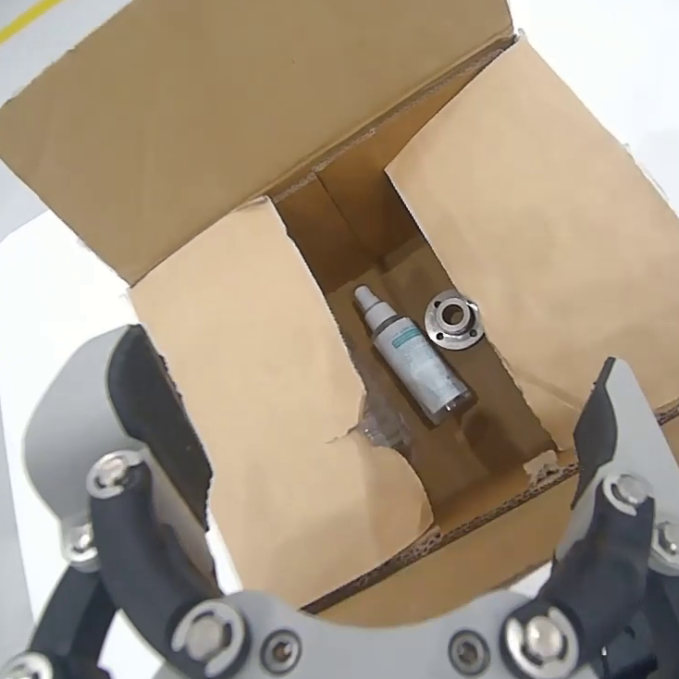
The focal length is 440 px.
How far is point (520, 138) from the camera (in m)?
0.265
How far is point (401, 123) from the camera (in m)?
0.284
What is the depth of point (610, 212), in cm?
24.0
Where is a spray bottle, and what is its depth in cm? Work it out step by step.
Pixel: (408, 352)
Edges: (356, 290), (454, 411)
Span in the image = √((454 − 356)² + (411 − 290)²) = 156 px
Physical span ≈ 14.2 cm
Distance = focal length × physical span ÷ span in the image = 440 × 14.2 ÷ 156 = 40.1 cm
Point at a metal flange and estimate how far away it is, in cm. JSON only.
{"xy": [453, 315], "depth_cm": 39.2}
